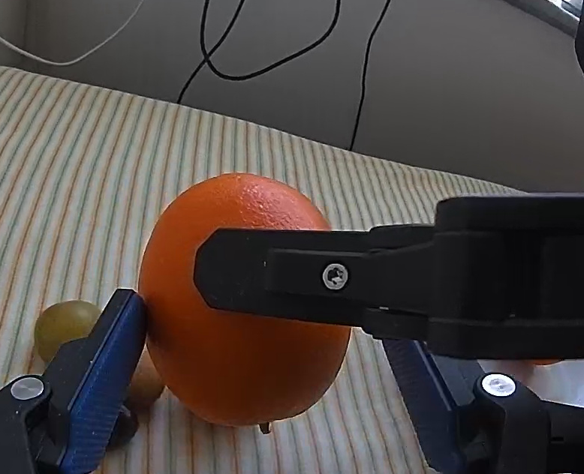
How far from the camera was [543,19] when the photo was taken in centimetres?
46.0

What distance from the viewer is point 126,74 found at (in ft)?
1.44

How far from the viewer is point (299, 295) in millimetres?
87

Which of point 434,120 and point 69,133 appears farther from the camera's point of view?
point 434,120

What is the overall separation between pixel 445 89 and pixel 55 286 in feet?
1.57

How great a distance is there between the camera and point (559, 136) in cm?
58.8

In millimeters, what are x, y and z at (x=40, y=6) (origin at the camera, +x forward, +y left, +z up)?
(391, 268, 239)

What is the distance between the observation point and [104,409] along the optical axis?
0.08 m

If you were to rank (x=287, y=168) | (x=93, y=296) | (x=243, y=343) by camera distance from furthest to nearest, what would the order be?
(x=287, y=168), (x=93, y=296), (x=243, y=343)

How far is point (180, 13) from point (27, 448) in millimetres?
436

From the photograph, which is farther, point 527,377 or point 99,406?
point 527,377

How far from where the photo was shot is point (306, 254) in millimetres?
85

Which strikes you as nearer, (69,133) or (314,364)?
(314,364)

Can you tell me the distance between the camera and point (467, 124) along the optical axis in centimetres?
55.5

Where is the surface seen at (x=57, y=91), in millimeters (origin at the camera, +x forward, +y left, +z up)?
(303, 177, 106)

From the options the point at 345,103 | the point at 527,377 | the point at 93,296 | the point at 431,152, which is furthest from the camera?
the point at 431,152

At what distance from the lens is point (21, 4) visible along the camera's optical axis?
375 mm

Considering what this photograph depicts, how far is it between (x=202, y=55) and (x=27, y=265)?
0.31 m

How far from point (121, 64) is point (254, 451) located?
40.1cm

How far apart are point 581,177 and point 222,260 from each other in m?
0.75

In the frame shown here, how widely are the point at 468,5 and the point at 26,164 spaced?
464mm

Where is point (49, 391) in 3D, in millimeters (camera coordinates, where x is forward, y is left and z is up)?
(73, 43, -30)

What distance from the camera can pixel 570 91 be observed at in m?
0.54
